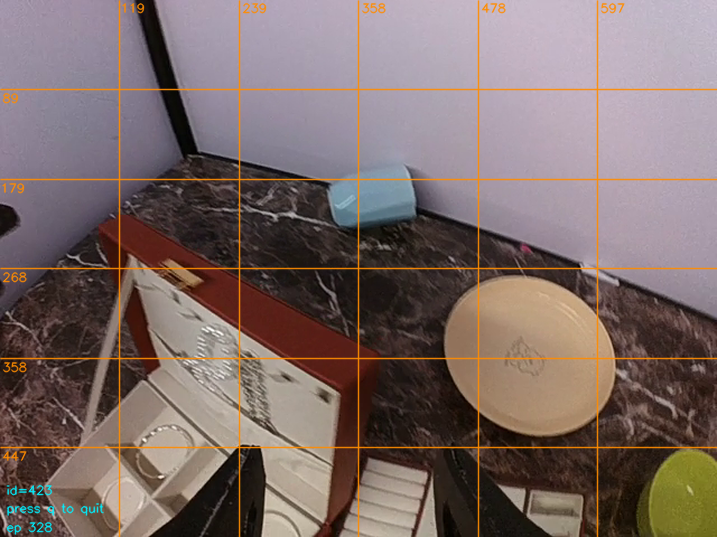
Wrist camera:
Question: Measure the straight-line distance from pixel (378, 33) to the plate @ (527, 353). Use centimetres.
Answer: 43.6 cm

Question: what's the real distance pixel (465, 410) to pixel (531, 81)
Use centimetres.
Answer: 37.7 cm

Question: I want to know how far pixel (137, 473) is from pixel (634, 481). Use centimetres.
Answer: 51.1 cm

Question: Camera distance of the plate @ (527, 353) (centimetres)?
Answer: 38.8 cm

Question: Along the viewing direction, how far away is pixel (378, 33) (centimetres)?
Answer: 43.5 cm

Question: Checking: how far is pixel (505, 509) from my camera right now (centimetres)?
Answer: 6.1 cm

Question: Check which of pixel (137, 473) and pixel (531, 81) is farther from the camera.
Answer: Pixel (531, 81)

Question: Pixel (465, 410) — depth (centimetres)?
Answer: 35.7 cm

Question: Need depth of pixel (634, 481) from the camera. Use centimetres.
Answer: 27.2 cm

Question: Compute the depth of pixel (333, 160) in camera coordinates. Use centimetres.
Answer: 62.8 cm

